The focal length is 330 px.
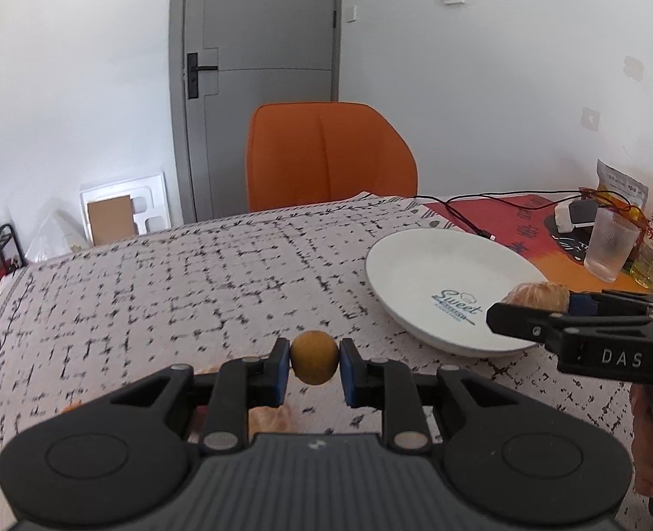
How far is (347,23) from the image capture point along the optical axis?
1.37m

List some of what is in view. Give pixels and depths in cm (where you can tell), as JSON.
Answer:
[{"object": "grey door", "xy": [267, 65], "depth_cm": 140.5}, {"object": "orange chair", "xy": [328, 157], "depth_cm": 80.2}, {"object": "patterned tablecloth", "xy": [167, 292], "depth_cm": 31.0}, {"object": "small round yellow-orange fruit", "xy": [314, 357], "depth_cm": 13.0}, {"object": "glass", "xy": [609, 244]}]

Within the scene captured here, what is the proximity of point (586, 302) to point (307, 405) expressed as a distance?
21.9 cm

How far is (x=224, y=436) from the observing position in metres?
0.06

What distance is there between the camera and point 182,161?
145.4cm

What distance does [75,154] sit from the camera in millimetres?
1174

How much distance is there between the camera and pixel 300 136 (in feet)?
2.40

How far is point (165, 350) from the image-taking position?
0.24 metres

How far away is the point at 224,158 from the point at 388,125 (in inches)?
39.90

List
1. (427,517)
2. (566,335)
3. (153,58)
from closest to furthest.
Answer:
(427,517) < (566,335) < (153,58)

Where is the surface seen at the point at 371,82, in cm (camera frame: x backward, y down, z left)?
(-135.1, -86.2, -21.6)

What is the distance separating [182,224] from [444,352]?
1.62 m

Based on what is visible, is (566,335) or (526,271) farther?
(526,271)

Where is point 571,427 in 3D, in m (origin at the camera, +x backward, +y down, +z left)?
(-0.052, 0.037, -0.057)

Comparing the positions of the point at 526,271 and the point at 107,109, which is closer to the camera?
the point at 526,271

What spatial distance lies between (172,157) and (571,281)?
64.56 inches

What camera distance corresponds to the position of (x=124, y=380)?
0.685 feet

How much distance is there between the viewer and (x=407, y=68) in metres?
1.12
